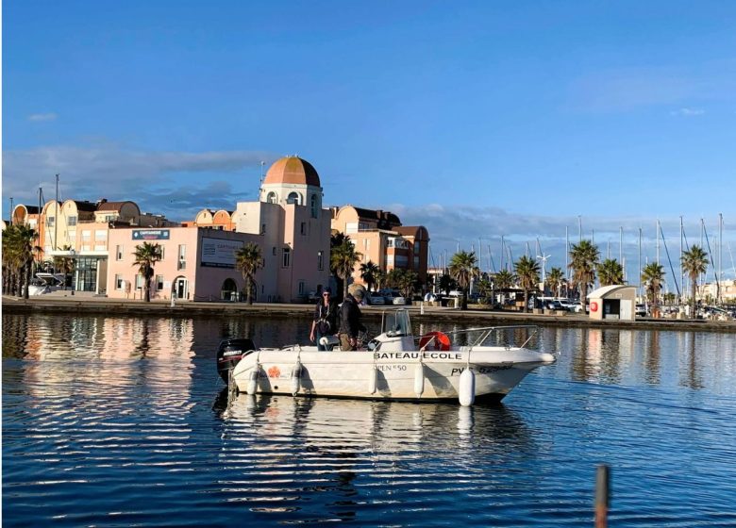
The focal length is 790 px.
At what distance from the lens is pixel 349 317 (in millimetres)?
19203

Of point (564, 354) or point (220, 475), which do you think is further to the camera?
point (564, 354)

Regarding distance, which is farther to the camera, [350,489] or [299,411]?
[299,411]

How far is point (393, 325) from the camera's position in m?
19.5

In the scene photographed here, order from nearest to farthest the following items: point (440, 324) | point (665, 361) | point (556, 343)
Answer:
point (665, 361)
point (556, 343)
point (440, 324)

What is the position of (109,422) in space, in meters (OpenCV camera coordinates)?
(-5.09, 3.14, 15.54)

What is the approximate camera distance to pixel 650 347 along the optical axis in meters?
46.2

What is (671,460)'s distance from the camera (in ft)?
46.4

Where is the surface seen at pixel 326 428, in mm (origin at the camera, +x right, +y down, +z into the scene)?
(-847, 3323, 15891)

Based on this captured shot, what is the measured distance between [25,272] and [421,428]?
6817 cm

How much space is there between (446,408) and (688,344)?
124ft

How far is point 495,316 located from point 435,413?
5567 cm

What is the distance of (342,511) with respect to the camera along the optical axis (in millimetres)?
10336

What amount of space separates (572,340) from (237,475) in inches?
1612

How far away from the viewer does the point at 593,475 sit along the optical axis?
12.7m

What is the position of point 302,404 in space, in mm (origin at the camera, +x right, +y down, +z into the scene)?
(-1538, 3309, 18469)

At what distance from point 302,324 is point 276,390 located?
38343 millimetres

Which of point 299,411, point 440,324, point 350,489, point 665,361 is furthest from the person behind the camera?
point 440,324

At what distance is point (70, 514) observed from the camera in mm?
9773

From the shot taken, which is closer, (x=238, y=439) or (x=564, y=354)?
(x=238, y=439)

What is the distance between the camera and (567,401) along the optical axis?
21047 millimetres

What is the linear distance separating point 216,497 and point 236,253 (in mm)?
69846

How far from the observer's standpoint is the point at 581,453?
1435cm
